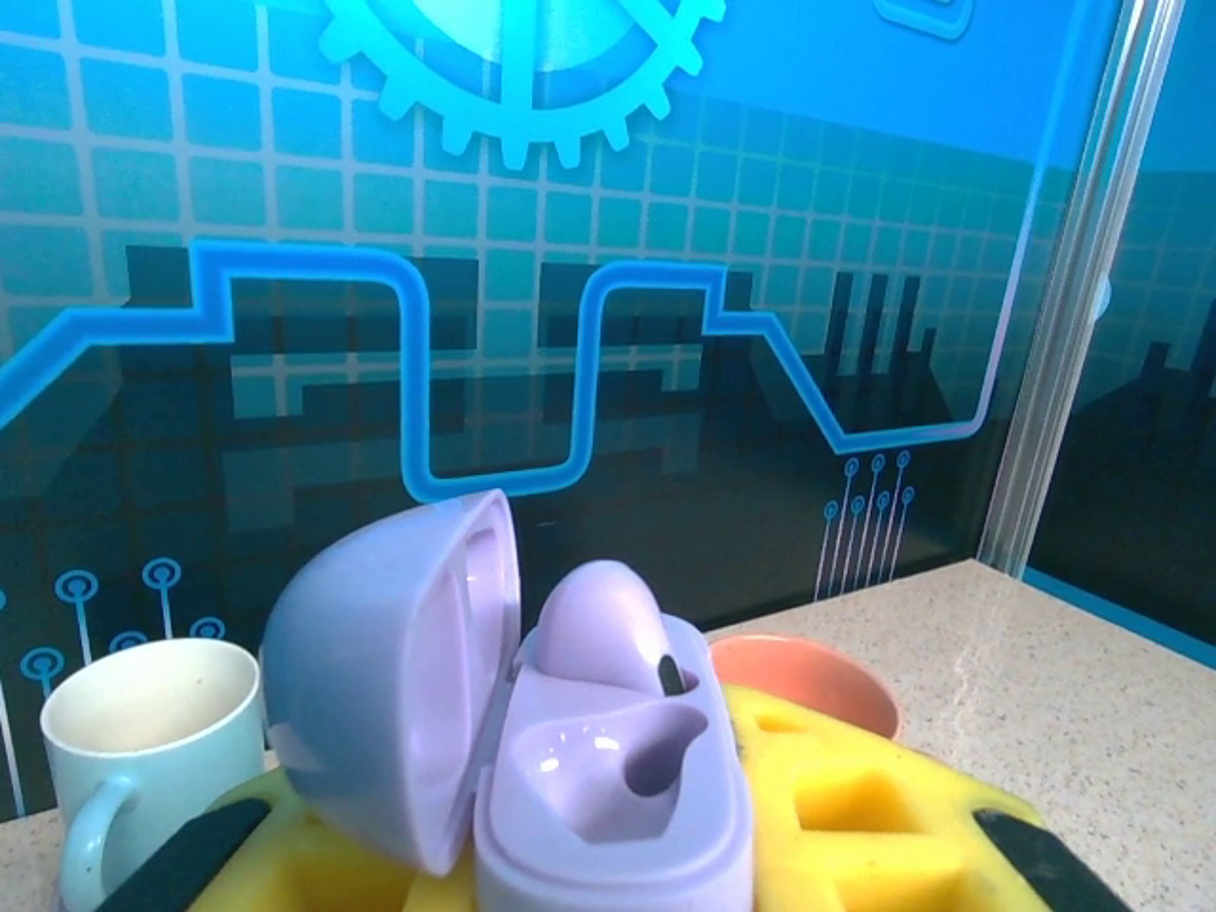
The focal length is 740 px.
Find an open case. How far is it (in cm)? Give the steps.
Location: (570, 770)
Edges: (265, 702), (722, 702)
Apparent size = 722 - 265 = 457 px
Real size ≈ 4.0 cm
Depth = focal length · real size / apparent size = 740 · 4.0 / 457 = 6.5 cm
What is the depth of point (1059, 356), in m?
0.75
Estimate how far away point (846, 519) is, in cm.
68.6
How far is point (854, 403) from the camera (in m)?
0.65
